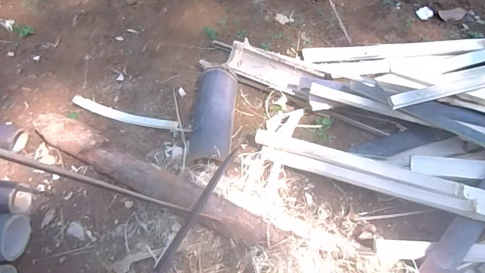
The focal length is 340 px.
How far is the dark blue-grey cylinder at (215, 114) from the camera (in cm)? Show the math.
Opposite edges: (218, 66), (206, 158)
Real size ≈ 21.5 cm
Size in pixels = sqrt((218 - 206)^2 + (158 - 66)^2) = 93 px
Depth = focal length * real size / size in pixels = 340 * 21.5 / 93 = 78.6 cm
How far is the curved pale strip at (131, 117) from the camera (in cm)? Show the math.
Opposite edges: (72, 101), (178, 129)
Real size ≈ 25.7 cm
Size in pixels = sqrt((178 - 72)^2 + (129 - 101)^2) = 110 px
Depth = focal length * real size / size in pixels = 340 * 25.7 / 110 = 79.4 cm
